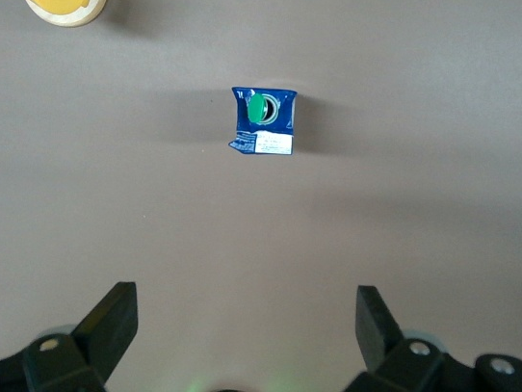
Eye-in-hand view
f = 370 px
What's the along-axis gap between the gripper tips and the milk at (264, 121)?

247 millimetres.

What's the sideways correction so the jaws line up with the milk at (264, 121)?

From here, 3 millimetres to the right.

Along the gripper's own up/down axis, how far is the milk at (264, 121) from the gripper's pointing line?

Just 87 millimetres up.

